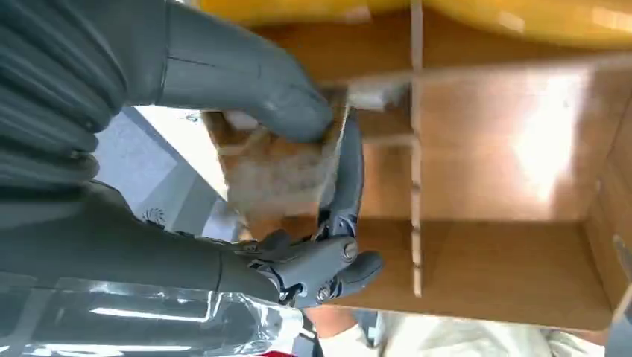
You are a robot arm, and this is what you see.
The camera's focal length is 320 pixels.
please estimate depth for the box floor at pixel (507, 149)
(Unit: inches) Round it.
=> 7 inches from the camera.
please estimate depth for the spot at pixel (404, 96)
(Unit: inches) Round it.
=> 6 inches from the camera.
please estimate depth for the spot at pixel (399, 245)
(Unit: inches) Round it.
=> 8 inches from the camera.
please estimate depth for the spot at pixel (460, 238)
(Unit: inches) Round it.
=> 8 inches from the camera.
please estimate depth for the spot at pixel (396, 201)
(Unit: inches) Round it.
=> 8 inches from the camera.
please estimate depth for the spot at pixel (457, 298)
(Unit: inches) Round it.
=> 7 inches from the camera.
